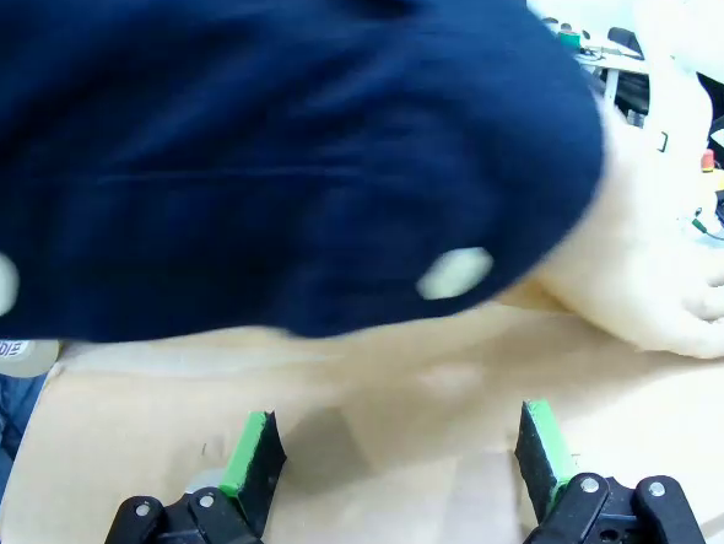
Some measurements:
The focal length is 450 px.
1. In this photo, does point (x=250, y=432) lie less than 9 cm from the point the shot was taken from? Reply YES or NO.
NO.
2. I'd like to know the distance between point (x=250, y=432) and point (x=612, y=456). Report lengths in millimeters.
Approximately 121 mm.
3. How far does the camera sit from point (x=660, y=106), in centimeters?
The depth is 55.6 cm.
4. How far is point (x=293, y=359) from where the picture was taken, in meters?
Maybe 0.176 m.
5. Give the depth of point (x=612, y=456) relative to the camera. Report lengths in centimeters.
12.8 cm or so.
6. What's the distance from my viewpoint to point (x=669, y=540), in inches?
Depth: 2.4 in.
